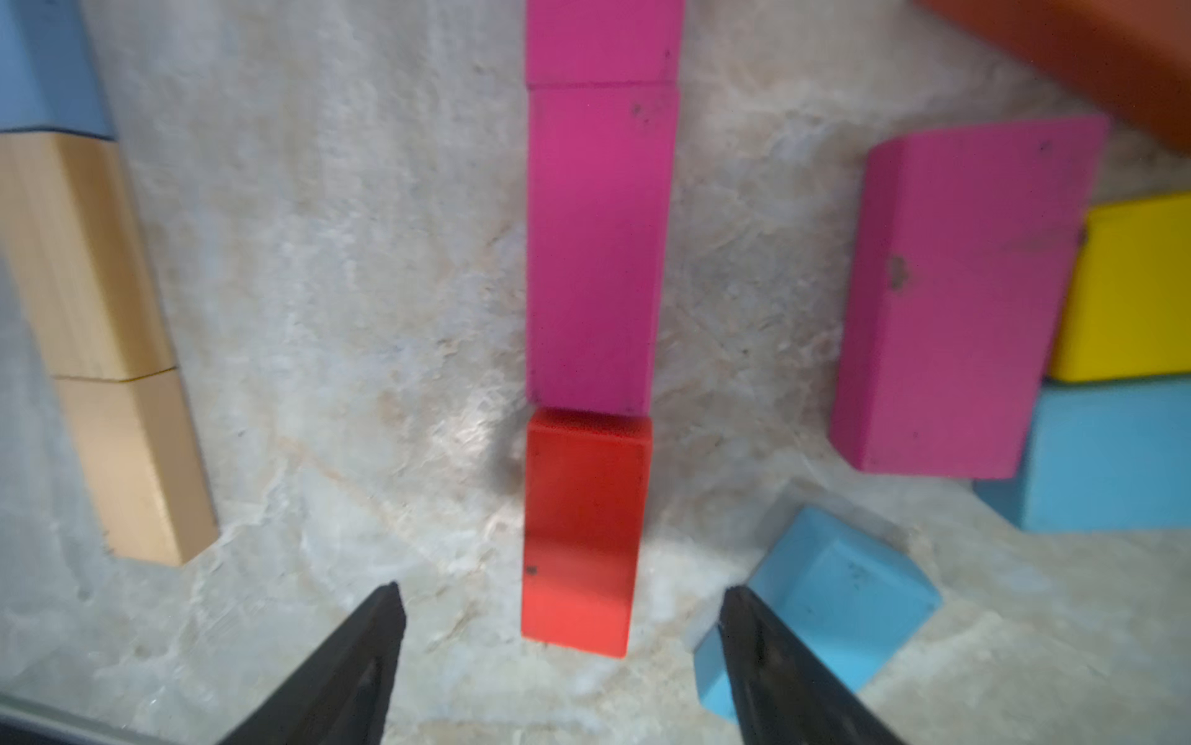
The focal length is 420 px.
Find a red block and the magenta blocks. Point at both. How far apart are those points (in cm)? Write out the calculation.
Red block: at (584, 523), depth: about 10.3 cm
Magenta blocks: at (597, 246), depth: about 8.5 cm
Gap across the image: about 5.8 cm
Depth gap = 10.3 - 8.5 = 1.8 cm
Distance = sqrt(gap across the image^2 + depth gap^2) = sqrt(5.8^2 + 1.8^2) = 6.1 cm
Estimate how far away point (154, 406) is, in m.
0.126
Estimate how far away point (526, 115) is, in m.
0.095
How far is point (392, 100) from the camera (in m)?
0.100
